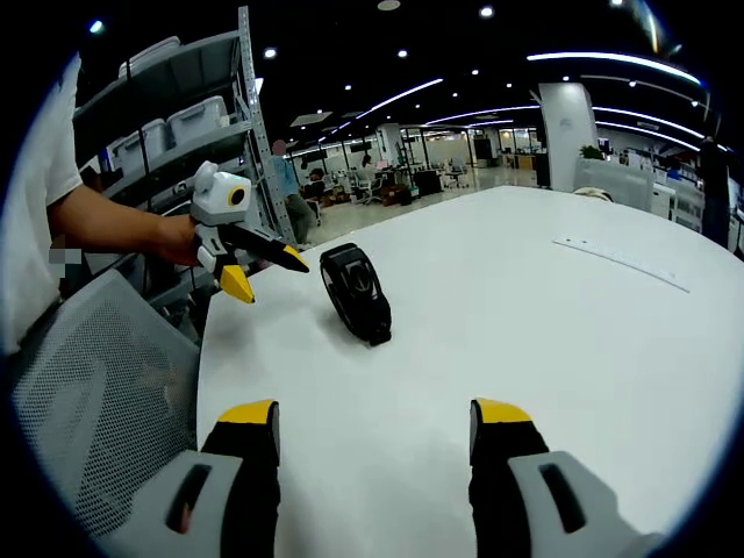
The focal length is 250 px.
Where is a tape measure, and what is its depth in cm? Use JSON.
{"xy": [357, 294], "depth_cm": 23.2}
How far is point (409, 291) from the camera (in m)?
0.317
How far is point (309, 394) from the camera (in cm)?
19.8
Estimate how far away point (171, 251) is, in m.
0.249
